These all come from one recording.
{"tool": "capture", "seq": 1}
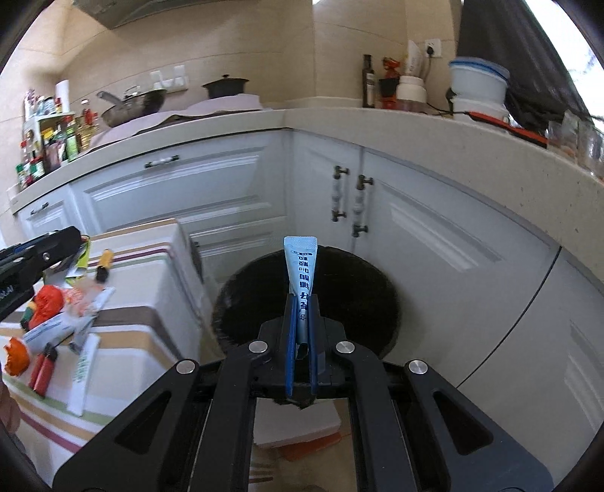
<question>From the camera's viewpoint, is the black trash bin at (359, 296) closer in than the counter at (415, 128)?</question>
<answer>nope</answer>
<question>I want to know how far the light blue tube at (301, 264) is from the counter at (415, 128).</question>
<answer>about 20.6 cm</answer>
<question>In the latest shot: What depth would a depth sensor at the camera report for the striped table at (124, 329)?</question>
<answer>about 18.3 cm</answer>
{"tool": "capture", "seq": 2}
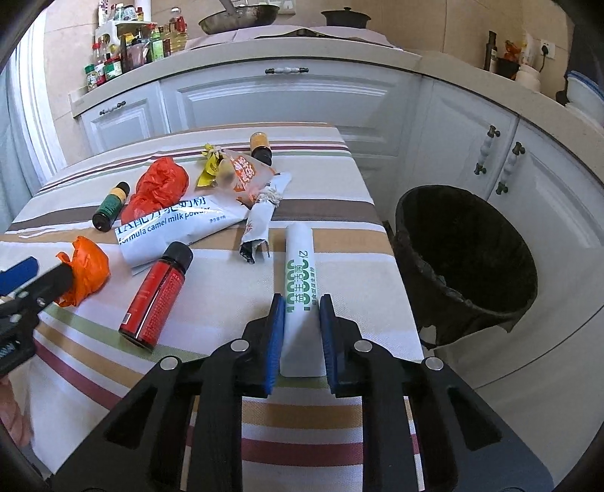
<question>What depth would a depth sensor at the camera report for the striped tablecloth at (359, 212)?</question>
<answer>about 18.8 cm</answer>
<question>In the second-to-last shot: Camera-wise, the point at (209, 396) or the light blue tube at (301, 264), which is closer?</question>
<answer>the point at (209, 396)</answer>
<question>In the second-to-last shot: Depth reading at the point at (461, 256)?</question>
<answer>about 23.0 cm</answer>
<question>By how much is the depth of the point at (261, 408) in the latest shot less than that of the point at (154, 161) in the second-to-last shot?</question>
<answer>48.1 cm</answer>
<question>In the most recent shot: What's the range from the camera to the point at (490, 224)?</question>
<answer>about 33.7 cm</answer>
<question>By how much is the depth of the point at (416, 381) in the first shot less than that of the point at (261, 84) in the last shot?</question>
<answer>48.5 cm</answer>
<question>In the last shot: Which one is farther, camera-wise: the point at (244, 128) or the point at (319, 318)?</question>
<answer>the point at (244, 128)</answer>
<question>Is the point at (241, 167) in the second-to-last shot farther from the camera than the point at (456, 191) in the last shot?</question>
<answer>yep</answer>
